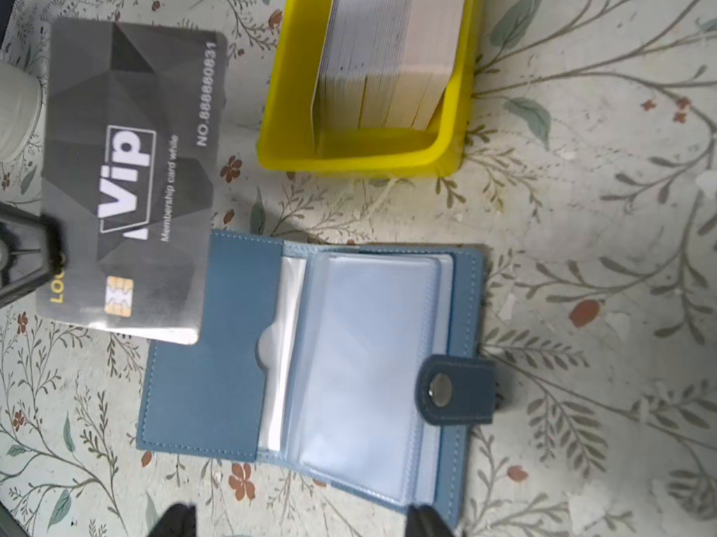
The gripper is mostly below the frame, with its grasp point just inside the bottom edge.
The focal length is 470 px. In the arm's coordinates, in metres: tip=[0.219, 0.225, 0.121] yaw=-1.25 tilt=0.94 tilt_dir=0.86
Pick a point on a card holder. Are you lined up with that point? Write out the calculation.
Card holder: at (206, 375)
Spot straight below the gripper: (467, 482)
Offset right in the image: about -0.112 m
Offset up in the image: about 0.039 m
Image right, in the arm's axes = (cos(yaw), sin(yaw)) = (cos(-1.25), sin(-1.25)) = (0.315, -0.949)
Image up, in the arm's axes = (-sin(yaw), cos(yaw)) = (0.949, 0.315)
Move = offset right * image right + offset up * image up = -0.112 * (0.315, -0.949) + 0.039 * (0.949, 0.315) = (0.002, 0.119) m
Goal = tip + move = (0.219, 0.225) + (0.002, 0.119) = (0.221, 0.344) m
Distance to move = sqrt(0.002^2 + 0.119^2) = 0.119 m
Lined up (within 0.02 m)? 0.119 >= 0.02, so no
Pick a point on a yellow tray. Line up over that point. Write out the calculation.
Yellow tray: at (287, 72)
Spot straight below the gripper: (467, 482)
Offset right in the image: about -0.061 m
Offset up in the image: about 0.174 m
Image right, in the arm's axes = (cos(yaw), sin(yaw)) = (cos(-1.25), sin(-1.25)) = (0.315, -0.949)
Image up, in the arm's axes = (-sin(yaw), cos(yaw)) = (0.949, 0.315)
Move = offset right * image right + offset up * image up = -0.061 * (0.315, -0.949) + 0.174 * (0.949, 0.315) = (0.146, 0.113) m
Goal = tip + move = (0.219, 0.225) + (0.146, 0.113) = (0.365, 0.338) m
Distance to move = sqrt(0.146^2 + 0.113^2) = 0.185 m
Lined up before the move (within 0.02 m)? 0.185 >= 0.02, so no
